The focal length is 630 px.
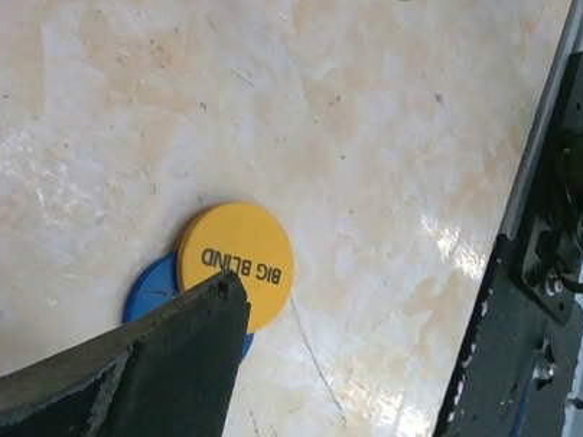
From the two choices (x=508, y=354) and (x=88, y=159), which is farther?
(x=508, y=354)

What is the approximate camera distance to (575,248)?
38.1cm

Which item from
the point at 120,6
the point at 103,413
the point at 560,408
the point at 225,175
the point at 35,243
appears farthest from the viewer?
the point at 560,408

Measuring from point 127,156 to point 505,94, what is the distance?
0.249m

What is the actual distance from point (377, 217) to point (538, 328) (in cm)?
15.5

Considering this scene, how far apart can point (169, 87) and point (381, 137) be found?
10.9cm

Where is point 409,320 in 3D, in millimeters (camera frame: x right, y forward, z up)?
(58, 301, -50)

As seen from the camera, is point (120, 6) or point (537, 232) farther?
point (537, 232)

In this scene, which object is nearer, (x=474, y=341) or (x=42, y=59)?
(x=42, y=59)

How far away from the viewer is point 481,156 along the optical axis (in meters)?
0.351

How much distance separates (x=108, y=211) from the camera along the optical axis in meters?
0.213

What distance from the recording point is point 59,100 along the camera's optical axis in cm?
20.6

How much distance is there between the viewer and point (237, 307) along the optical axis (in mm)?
147

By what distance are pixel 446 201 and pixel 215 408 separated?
22.3 centimetres

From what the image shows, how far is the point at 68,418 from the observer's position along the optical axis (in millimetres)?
83

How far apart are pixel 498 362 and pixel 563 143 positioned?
0.511ft

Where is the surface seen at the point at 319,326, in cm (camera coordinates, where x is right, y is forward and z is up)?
(1.3, 26.5, -4.5)

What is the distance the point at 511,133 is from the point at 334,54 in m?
0.154

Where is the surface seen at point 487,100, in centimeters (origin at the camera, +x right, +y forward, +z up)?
(11.7, 36.0, 7.1)

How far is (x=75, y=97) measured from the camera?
0.209 meters

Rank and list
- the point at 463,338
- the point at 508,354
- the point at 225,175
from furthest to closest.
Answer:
the point at 508,354 → the point at 463,338 → the point at 225,175

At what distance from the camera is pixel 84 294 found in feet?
0.678

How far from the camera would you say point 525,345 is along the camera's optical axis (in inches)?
14.24
